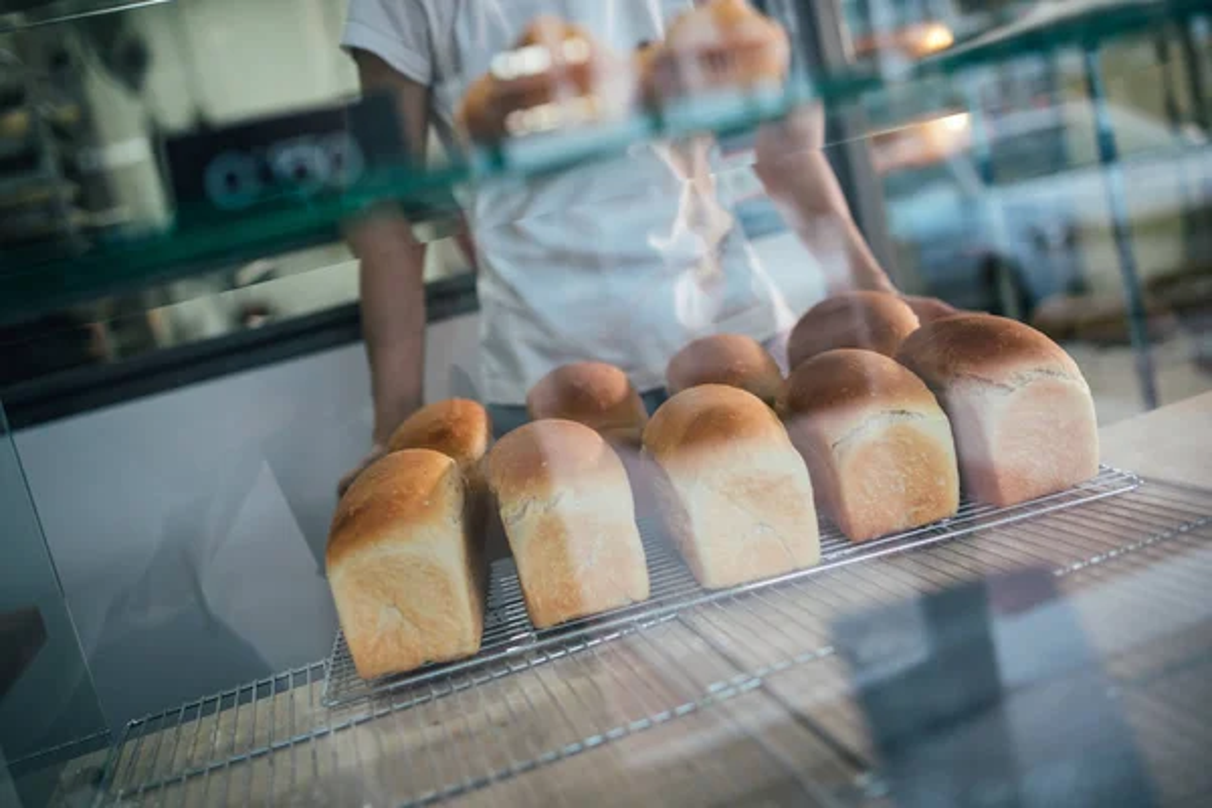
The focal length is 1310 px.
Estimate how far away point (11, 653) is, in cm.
82.0
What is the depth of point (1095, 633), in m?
0.757
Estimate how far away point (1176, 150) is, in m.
0.899
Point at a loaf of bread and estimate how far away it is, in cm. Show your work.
Position in the image: (407, 564)
Edges: (407, 449), (409, 669)
Apparent span = √((409 - 407)² + (669 - 449)²) = 220 px
Real span ≈ 14.5 cm
Depth = focal length · real span / apparent span = 1310 · 14.5 / 220 = 86.3 cm
